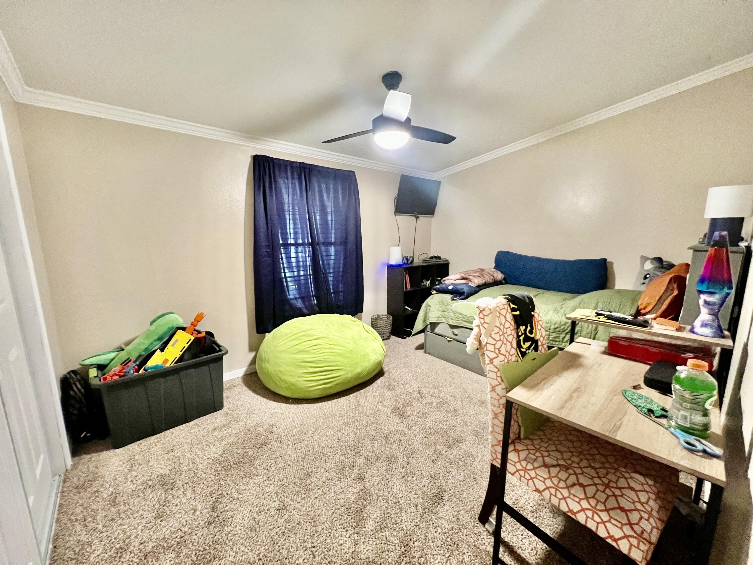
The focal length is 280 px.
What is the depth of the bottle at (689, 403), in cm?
77.9
